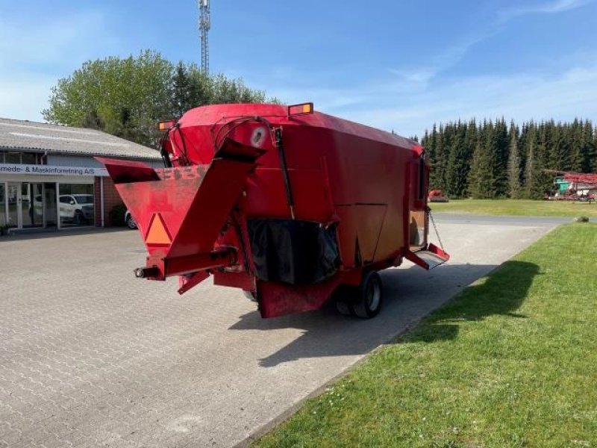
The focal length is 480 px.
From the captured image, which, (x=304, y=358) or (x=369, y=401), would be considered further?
(x=304, y=358)

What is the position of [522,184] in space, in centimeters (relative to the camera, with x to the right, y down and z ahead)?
(3674, -642, 7875)

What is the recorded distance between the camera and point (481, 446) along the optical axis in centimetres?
352

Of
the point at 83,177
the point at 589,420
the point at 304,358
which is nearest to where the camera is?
the point at 589,420

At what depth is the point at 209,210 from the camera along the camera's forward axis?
528cm

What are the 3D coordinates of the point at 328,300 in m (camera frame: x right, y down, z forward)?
(0.53, 1.35, 8.47)

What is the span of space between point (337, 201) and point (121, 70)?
161 feet

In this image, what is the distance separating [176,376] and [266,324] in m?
2.24

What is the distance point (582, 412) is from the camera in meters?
3.97

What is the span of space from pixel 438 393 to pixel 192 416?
2227mm

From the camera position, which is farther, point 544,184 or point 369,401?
point 544,184

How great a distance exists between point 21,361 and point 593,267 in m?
11.5

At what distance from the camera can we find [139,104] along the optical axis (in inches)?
1917

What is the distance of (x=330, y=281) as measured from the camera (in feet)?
21.9

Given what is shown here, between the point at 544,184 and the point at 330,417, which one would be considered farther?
the point at 544,184

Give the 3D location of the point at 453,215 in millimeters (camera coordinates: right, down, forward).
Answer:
(12252, -679, 38031)

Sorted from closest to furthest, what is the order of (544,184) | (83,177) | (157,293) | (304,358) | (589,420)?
1. (589,420)
2. (304,358)
3. (157,293)
4. (83,177)
5. (544,184)

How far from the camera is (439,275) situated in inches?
455

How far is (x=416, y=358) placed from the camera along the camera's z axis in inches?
208

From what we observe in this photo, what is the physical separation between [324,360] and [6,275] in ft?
28.8

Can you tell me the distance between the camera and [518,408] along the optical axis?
4066 mm

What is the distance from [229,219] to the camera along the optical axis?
5957mm

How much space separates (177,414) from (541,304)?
240 inches
